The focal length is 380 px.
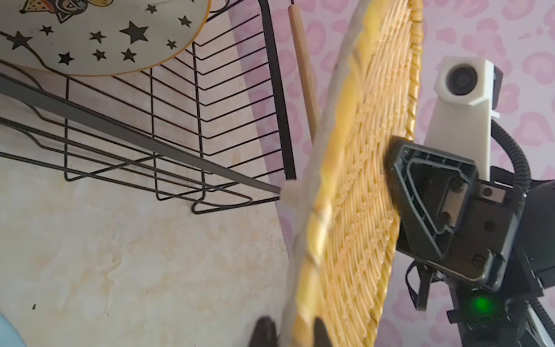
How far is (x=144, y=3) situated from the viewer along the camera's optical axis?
0.331m

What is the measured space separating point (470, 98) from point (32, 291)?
37.5 centimetres

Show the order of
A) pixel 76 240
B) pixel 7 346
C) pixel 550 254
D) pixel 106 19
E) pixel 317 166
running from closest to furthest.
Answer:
pixel 317 166
pixel 550 254
pixel 7 346
pixel 106 19
pixel 76 240

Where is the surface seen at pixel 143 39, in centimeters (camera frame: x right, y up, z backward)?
(-13.2, 12.5, -36.8)

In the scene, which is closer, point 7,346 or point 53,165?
point 7,346

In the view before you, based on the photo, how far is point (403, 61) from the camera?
0.606 ft

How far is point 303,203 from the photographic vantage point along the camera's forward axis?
0.081 meters

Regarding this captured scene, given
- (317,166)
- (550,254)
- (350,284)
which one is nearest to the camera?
(317,166)

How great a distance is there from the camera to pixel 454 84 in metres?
0.276

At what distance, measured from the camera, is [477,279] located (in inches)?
9.06

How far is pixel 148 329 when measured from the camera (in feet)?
1.445

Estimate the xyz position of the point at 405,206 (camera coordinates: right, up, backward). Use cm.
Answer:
(7.3, -1.6, -22.1)

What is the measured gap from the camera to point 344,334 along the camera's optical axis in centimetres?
17.6

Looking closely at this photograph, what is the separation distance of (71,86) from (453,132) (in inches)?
14.61

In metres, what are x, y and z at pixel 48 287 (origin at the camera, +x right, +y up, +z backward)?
(-0.197, -0.089, -0.350)

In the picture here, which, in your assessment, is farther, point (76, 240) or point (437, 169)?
point (76, 240)

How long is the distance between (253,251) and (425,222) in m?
0.473

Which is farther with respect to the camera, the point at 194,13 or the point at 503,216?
the point at 194,13

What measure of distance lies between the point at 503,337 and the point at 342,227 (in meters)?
0.238

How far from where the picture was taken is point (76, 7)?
1.050ft

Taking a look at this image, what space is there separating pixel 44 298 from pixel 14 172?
4.08 inches

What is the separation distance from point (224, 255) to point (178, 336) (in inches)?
5.41

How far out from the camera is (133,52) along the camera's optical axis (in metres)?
0.378
